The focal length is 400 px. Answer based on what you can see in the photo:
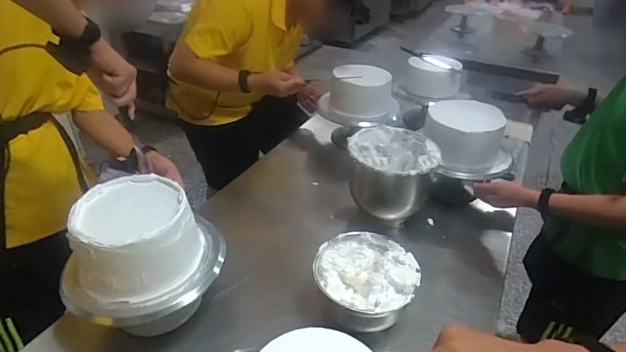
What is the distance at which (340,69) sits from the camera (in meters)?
1.247

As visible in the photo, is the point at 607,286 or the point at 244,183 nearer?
the point at 607,286

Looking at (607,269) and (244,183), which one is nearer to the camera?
(607,269)

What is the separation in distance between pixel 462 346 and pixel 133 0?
3.589 feet

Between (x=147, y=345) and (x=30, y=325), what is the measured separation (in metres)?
0.385

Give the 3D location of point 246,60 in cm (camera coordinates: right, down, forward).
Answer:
(-20.0, -34.6, 120.1)

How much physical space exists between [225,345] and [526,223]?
177.7cm

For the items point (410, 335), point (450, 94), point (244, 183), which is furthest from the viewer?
point (450, 94)

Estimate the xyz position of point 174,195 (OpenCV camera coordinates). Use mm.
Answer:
(-256, 36, 739)

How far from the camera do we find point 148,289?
2.229 ft

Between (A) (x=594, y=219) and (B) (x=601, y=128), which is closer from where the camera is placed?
(A) (x=594, y=219)

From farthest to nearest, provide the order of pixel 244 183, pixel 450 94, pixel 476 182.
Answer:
pixel 450 94 → pixel 244 183 → pixel 476 182

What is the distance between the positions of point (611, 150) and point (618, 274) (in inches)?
11.16

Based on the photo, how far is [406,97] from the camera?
1.402 m

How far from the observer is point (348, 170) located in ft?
4.388

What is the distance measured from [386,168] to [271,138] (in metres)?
0.595

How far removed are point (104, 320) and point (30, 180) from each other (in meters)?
0.406

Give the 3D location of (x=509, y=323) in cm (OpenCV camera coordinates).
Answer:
(79.7, 59.9, 162.4)

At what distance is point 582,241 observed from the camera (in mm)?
968

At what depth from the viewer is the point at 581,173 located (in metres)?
0.986

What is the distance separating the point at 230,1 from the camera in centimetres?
107.9

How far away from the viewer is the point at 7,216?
84.3cm

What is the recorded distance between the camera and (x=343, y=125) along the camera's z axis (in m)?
1.268
